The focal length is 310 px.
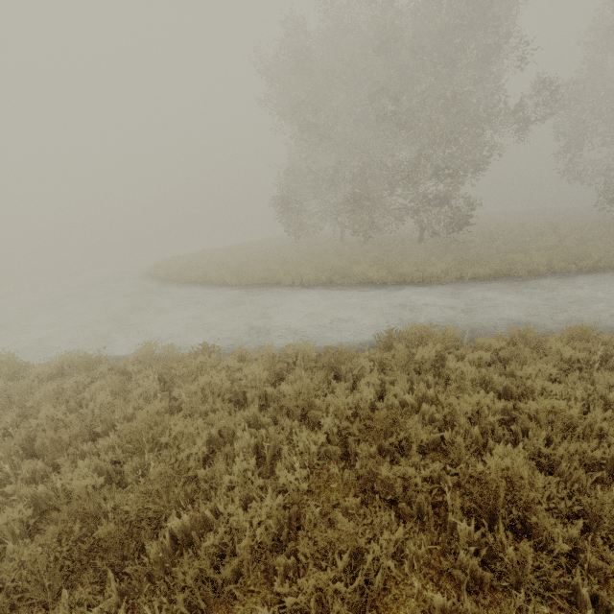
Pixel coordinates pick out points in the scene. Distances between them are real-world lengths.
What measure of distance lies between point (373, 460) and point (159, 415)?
11.4 ft

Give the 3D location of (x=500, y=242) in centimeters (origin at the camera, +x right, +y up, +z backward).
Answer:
(1145, 384, -1819)

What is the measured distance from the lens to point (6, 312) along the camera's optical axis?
16.0m

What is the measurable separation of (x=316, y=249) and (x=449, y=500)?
20.8 meters

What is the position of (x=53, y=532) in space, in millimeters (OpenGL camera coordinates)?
(-2454, -2185, -2969)

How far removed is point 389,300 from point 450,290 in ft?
8.35

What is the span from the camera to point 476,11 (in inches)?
551

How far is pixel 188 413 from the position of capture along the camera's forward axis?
17.6 feet

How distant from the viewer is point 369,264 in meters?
16.8

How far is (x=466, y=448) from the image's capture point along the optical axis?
13.0 feet

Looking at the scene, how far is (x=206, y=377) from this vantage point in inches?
216

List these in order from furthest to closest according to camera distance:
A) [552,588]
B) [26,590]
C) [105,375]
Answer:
[105,375]
[26,590]
[552,588]

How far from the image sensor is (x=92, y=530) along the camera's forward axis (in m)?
3.39

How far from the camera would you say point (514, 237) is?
18906mm

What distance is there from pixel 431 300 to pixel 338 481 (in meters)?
8.42

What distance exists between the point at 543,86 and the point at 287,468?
840 inches

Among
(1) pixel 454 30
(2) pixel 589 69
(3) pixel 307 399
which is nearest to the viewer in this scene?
(3) pixel 307 399

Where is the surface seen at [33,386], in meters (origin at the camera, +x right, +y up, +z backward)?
(-5.79, -1.67, -6.48)

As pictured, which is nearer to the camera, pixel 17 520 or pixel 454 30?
pixel 17 520

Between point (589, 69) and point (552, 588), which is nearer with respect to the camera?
point (552, 588)

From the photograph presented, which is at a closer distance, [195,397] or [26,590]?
[26,590]

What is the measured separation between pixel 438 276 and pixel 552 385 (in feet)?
28.9

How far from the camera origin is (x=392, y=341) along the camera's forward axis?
21.9ft
